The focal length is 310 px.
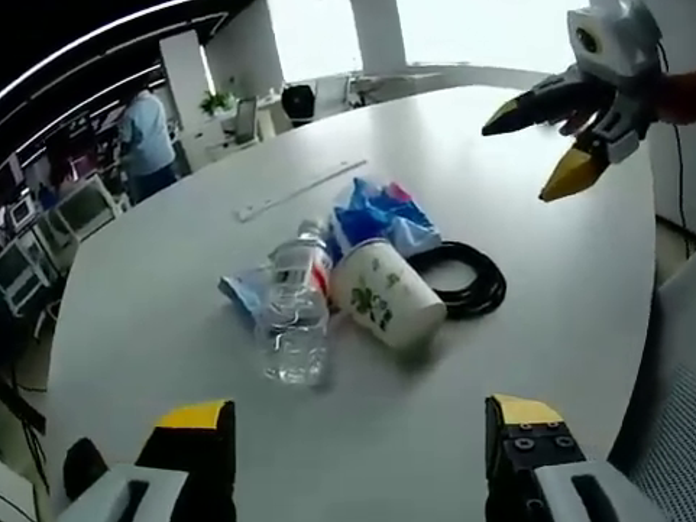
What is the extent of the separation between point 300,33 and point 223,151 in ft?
6.752

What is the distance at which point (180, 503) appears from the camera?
0.152 ft

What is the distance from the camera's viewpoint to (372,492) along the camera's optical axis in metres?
0.157

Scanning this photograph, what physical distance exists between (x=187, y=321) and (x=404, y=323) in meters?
0.260

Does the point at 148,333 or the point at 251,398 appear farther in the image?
the point at 148,333

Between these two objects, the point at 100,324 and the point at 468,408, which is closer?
the point at 468,408

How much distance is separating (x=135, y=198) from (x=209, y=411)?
2895 millimetres

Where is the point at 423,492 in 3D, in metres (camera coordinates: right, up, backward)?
(0.048, -0.147, -0.151)

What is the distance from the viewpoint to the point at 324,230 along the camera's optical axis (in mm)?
402

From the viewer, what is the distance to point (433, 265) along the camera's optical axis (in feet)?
1.063

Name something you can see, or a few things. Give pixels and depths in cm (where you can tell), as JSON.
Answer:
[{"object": "blue plastic bag", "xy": [379, 214], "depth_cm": 31.2}, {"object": "black cable coil", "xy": [469, 276]}, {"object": "white strip", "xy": [300, 190], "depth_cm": 57.0}, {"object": "clear water bottle", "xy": [295, 308]}, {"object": "tipped paper cup", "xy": [387, 297], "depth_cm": 22.4}, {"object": "round white table", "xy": [148, 352], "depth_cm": 29.4}]

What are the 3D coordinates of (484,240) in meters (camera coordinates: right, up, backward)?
(0.164, 0.026, -0.345)

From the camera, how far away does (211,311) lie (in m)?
0.333

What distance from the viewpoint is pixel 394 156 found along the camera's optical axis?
626 mm

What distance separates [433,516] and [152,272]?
511mm

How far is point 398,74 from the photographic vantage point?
100.52 inches

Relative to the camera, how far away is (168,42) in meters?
3.653

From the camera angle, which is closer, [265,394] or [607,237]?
[265,394]
